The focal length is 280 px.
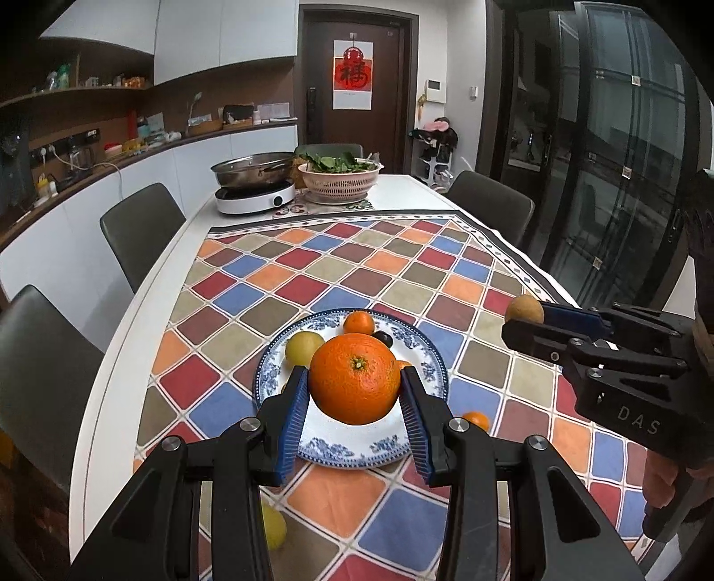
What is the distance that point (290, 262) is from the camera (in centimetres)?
50.4

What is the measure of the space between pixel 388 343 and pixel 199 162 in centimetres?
187.3

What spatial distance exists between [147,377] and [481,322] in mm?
483

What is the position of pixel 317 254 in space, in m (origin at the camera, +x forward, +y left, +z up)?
(0.525, 0.071, 0.096)

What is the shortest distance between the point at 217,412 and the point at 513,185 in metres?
2.272

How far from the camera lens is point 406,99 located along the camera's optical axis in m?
1.793

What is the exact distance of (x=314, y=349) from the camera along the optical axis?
28.8cm

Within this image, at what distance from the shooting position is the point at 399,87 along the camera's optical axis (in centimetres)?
179.2

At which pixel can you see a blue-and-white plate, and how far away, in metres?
(357, 443), 0.237 metres

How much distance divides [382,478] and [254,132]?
1923mm

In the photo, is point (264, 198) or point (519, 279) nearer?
point (519, 279)

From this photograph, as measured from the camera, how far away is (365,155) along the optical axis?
2.155 metres

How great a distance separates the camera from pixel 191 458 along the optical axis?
0.198 feet

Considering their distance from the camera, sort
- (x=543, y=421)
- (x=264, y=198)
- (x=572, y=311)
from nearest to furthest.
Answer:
(x=572, y=311) → (x=543, y=421) → (x=264, y=198)

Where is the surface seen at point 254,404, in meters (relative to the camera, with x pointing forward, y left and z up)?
(0.273, 0.109, -0.110)

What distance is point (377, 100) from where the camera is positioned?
1855 millimetres

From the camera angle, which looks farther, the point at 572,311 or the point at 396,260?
the point at 396,260

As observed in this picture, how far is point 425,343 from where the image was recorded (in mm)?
331
